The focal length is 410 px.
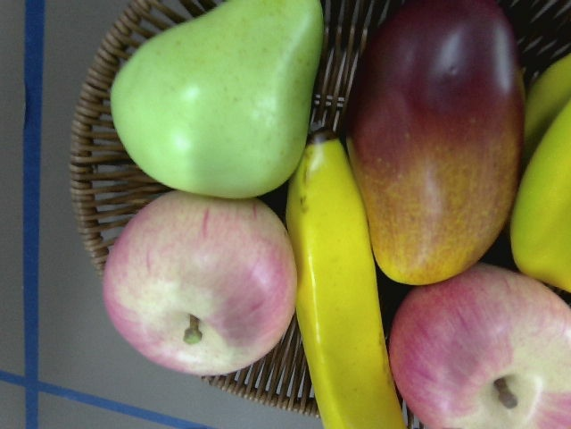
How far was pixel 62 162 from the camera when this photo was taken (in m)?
0.222

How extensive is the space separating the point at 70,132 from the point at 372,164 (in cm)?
16.1

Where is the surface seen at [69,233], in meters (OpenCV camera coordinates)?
(-0.126, 0.012, 0.239)

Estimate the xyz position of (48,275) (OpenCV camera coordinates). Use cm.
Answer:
(-14.6, 3.8, 25.2)

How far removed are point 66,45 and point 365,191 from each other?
6.28 inches

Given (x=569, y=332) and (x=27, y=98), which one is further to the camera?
(x=27, y=98)

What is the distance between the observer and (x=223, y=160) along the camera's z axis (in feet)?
0.446

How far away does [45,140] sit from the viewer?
218 millimetres

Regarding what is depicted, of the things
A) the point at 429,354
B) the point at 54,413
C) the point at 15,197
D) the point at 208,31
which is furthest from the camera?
the point at 54,413

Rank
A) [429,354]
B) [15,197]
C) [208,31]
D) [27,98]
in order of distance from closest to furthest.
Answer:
[208,31], [429,354], [27,98], [15,197]

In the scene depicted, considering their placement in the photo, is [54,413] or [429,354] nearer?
[429,354]

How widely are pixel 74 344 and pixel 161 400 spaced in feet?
0.229

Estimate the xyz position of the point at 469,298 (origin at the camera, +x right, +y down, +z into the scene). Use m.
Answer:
(0.067, 0.031, 0.150)

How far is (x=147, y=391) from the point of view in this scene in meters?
0.281

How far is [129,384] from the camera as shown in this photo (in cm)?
28.1

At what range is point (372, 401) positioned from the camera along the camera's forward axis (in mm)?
171

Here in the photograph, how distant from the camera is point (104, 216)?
192 millimetres

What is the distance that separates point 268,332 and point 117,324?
57mm

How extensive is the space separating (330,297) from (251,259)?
0.037 metres

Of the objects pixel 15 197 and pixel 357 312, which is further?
pixel 15 197

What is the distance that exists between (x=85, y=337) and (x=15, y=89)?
15.6 cm

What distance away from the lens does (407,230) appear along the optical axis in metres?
0.148

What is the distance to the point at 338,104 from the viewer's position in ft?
0.602
